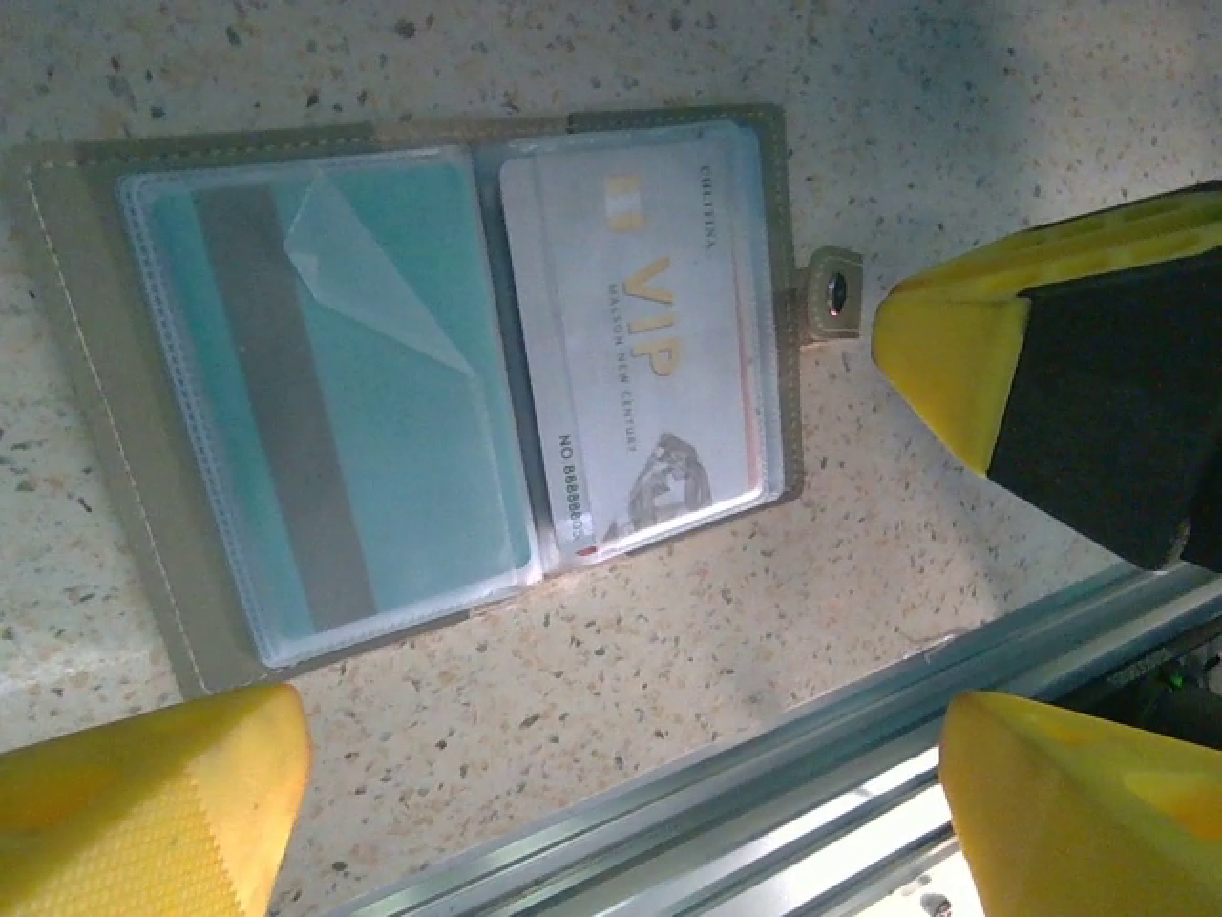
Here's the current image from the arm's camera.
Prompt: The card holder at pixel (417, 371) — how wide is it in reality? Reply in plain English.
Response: The real-world width of the card holder at pixel (417, 371) is close to 4.1 in.

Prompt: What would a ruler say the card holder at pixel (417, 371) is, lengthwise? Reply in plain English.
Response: Measured along its longest side, the card holder at pixel (417, 371) is about 6.3 in.

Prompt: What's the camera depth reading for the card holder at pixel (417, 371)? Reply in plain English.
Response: The card holder at pixel (417, 371) lies at roughly 5.8 in from the camera.

